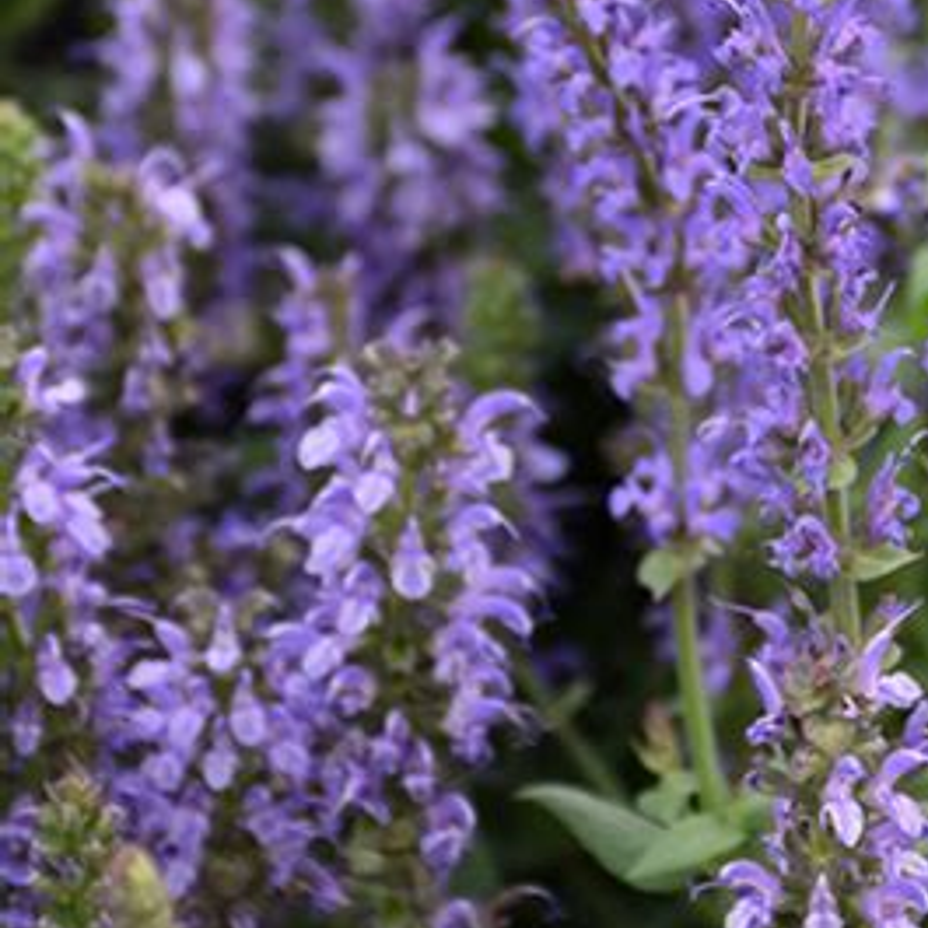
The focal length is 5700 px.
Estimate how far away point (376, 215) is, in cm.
89.3
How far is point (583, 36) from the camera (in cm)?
69.9
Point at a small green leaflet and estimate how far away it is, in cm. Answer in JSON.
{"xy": [639, 838], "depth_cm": 71.6}
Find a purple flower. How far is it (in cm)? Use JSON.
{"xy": [817, 453], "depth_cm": 65.5}
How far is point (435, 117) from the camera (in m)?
0.881
